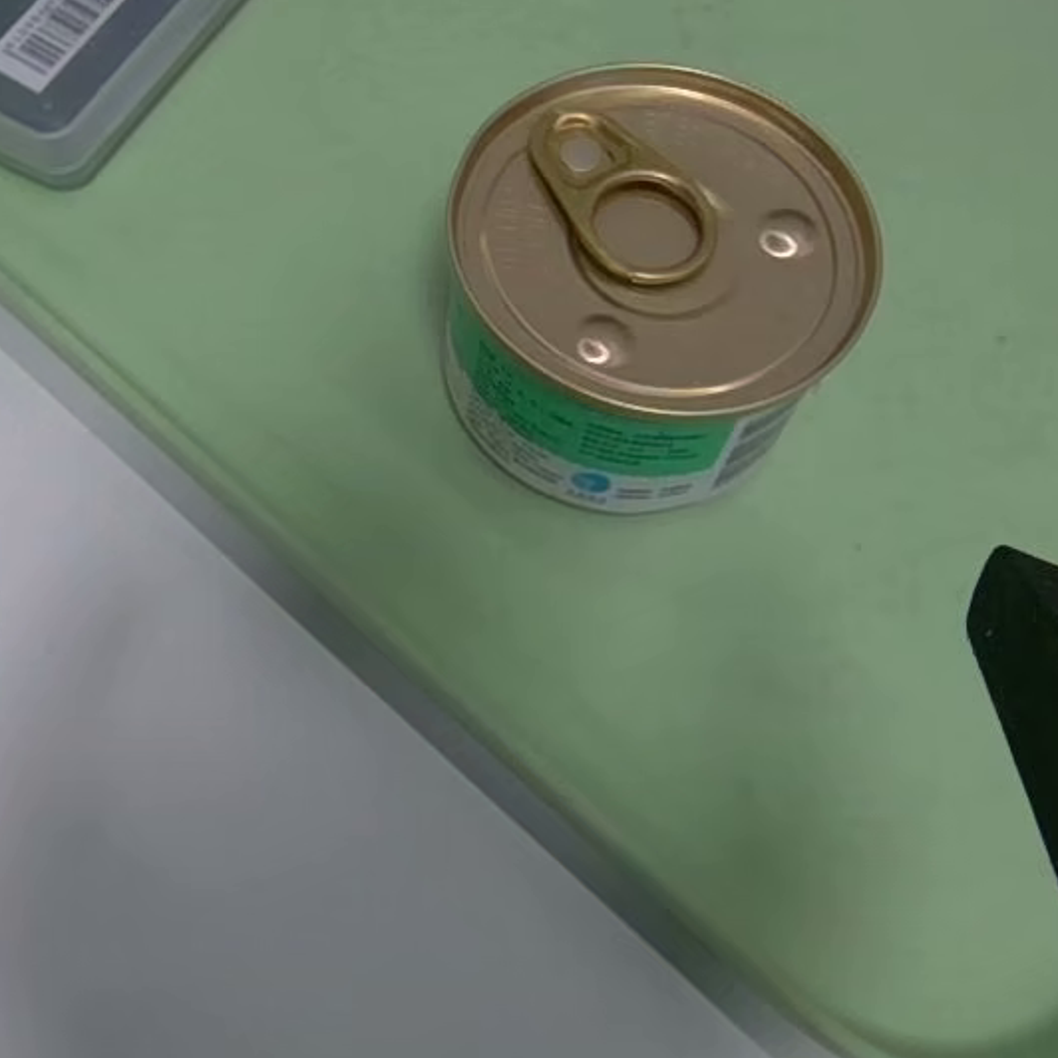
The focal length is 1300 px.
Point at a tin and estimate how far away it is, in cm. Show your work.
Position in the image: (665, 243)
Edges: (655, 509), (668, 68)
Span in pixels = sqrt((668 - 655)^2 + (509 - 68)^2) = 441 px
Physical span ≈ 7.1 cm
Distance from the camera = focal length * physical span / span in pixels = 1300 * 7.1 / 441 = 20.9 cm
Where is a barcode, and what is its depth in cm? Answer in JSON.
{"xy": [56, 28], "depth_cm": 23.9}
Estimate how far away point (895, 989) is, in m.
0.19
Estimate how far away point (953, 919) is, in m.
0.19
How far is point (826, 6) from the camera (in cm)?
26.2
